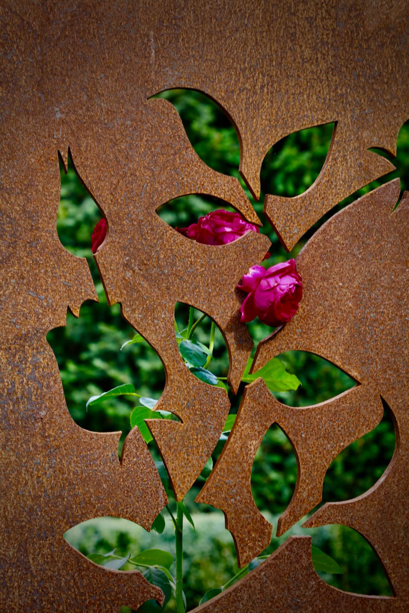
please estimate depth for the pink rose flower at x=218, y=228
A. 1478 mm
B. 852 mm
B
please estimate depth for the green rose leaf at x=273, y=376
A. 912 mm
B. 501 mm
A
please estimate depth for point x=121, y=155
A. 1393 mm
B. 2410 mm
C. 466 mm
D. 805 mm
D
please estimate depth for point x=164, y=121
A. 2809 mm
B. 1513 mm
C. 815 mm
C
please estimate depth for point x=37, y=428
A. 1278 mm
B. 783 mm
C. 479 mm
B
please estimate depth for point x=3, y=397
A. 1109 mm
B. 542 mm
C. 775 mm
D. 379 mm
C
